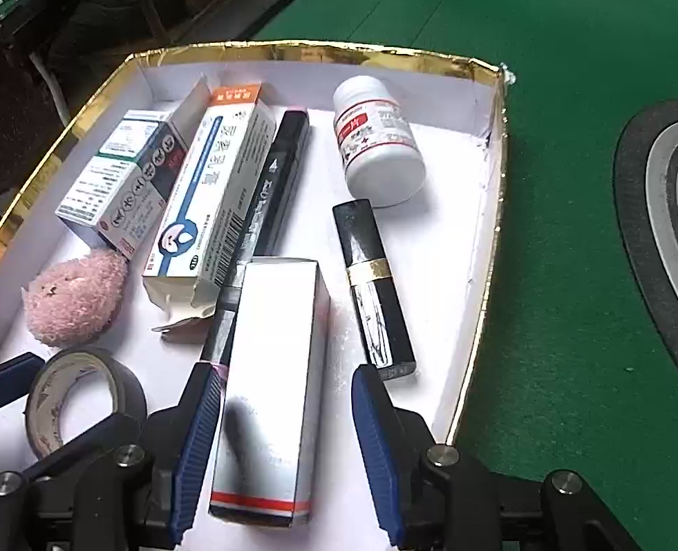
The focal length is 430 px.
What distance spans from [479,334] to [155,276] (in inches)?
4.89

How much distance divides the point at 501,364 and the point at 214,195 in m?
0.14

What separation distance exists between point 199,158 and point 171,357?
95 millimetres

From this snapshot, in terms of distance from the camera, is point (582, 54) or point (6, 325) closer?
point (6, 325)

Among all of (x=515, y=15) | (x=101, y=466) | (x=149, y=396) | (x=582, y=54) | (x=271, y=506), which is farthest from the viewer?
(x=515, y=15)

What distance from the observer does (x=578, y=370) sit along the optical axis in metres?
0.15

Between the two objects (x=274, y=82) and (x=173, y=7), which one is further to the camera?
(x=173, y=7)

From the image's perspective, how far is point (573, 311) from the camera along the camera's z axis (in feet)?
0.52

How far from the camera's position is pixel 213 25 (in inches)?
12.60

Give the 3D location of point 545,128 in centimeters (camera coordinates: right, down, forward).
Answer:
(11.8, -8.0, 20.8)

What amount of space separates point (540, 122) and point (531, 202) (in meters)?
0.06

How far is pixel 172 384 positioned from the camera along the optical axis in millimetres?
159

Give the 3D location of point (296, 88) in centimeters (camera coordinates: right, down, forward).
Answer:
(-2.2, -10.3, 21.8)

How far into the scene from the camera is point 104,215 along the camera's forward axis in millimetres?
167

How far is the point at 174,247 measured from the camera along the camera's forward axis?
0.548 ft

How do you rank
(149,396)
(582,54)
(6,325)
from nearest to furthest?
1. (149,396)
2. (6,325)
3. (582,54)

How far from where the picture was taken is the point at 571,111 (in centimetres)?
21.2

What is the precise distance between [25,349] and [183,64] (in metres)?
0.19

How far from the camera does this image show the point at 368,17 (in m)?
0.29

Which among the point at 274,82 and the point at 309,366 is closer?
the point at 309,366

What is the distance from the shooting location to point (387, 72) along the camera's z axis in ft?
0.64

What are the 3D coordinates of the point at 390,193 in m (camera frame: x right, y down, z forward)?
(0.022, -0.035, 0.178)
